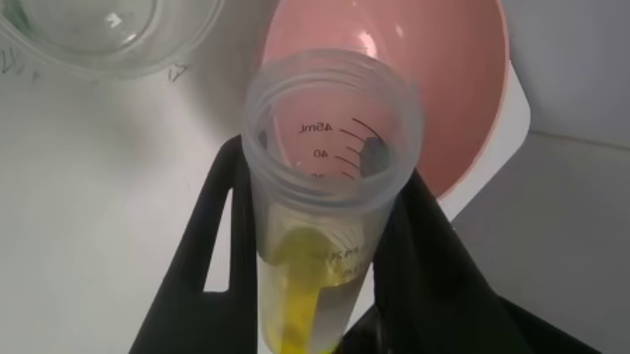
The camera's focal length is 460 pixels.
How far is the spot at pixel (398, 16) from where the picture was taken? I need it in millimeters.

278

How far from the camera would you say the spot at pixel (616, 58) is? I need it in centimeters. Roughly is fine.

31

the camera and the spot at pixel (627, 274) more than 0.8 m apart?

No

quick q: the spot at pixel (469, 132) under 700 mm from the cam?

Yes

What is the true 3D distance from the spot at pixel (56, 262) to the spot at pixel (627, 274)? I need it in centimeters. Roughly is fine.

52

